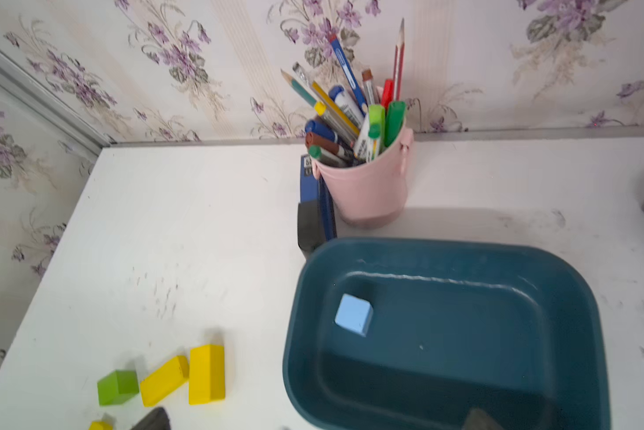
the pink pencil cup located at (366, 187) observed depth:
29.5 cm
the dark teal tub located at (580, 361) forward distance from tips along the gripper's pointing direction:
11.1 cm
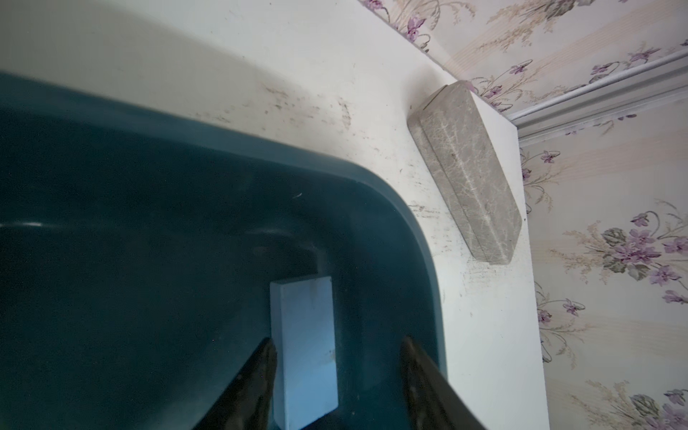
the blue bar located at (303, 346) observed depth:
11.4 cm
